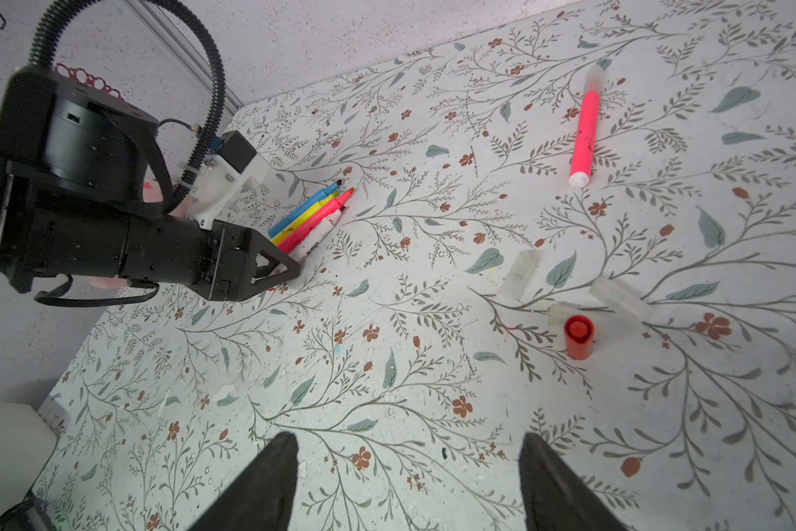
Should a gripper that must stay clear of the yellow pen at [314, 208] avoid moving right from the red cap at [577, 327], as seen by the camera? no
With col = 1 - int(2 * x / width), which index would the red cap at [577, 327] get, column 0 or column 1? column 0
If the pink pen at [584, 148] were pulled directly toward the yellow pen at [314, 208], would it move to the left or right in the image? left
